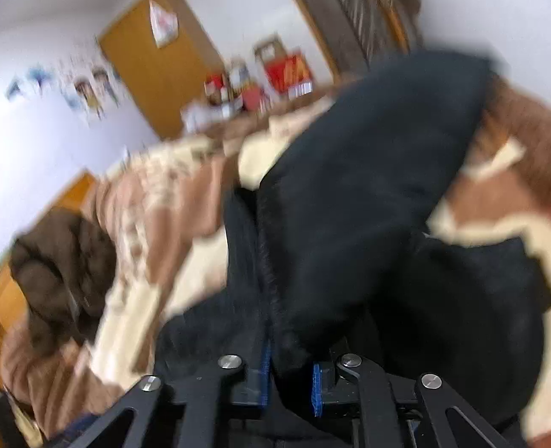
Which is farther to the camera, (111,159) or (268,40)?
(268,40)

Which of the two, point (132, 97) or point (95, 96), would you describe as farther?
point (132, 97)

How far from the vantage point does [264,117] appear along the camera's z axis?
0.99 m

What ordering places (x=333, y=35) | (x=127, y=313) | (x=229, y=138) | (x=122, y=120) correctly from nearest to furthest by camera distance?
(x=127, y=313)
(x=229, y=138)
(x=122, y=120)
(x=333, y=35)

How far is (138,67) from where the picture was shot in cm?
187.2

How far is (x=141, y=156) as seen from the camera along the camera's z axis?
866mm

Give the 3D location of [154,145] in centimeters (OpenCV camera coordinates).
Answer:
(-116.6, -77.3, 226.7)

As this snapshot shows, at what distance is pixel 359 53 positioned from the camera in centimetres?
232.4

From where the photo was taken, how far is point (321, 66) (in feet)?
7.39

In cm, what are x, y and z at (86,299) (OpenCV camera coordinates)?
(-53.9, 19.8, 57.5)

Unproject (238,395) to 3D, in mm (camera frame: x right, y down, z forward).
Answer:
(-11, 50, 64)

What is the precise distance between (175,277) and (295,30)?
2525 millimetres

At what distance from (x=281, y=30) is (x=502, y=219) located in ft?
8.56

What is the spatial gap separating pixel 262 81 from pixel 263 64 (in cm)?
18.6

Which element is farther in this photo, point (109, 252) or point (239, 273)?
point (109, 252)

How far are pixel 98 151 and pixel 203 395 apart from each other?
2.18 meters

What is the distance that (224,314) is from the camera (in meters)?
0.36

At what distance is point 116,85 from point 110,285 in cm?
218.4

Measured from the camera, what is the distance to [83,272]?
2.044ft

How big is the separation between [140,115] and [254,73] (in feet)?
3.93

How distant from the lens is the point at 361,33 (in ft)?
7.07

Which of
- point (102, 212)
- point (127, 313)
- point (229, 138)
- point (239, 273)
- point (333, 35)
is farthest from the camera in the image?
point (333, 35)

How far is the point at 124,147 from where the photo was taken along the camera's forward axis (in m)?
1.91
